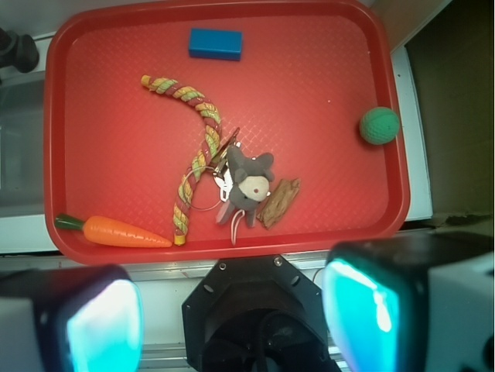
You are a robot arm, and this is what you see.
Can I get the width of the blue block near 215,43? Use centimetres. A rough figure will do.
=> My estimate is 4 centimetres.
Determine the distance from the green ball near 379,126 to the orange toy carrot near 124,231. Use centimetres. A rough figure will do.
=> Looks like 31 centimetres.
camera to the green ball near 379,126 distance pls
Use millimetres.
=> It's roughly 283 millimetres from the lens.
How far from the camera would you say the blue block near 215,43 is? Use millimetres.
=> 301 millimetres, roughly.
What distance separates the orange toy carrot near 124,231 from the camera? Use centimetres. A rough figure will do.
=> The orange toy carrot near 124,231 sits about 28 centimetres away.
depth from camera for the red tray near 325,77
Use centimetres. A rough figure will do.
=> 31 centimetres or so.
